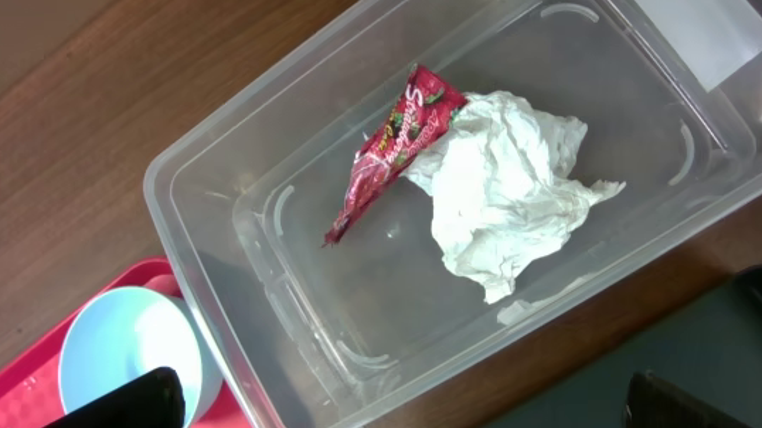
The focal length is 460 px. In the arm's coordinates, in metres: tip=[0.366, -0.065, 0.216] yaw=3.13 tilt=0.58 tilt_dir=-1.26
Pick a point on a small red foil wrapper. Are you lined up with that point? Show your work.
Small red foil wrapper: pixel (417, 124)
Where the gripper would land: (471, 313)
Error right in the picture ≈ -0.031 m
Error up in the picture ≈ 0.123 m
Picture right, in the arm's axes = (cos(yaw), sin(yaw)) = (cos(3.13), sin(3.13)) = (-1.000, 0.012)
Picture up, in the arm's axes = (-sin(yaw), cos(yaw)) = (-0.012, -1.000)
Move = error right × picture right + error up × picture up = -0.031 × (-1.000, 0.012) + 0.123 × (-0.012, -1.000) = (0.030, -0.123) m
New position = tip + move = (0.366, -0.065) + (0.030, -0.123) = (0.396, -0.188) m
Distance to move = √(0.030² + (-0.123)²) = 0.127 m
Lined up (within 0.02 m)? 0.127 ≥ 0.02, so no
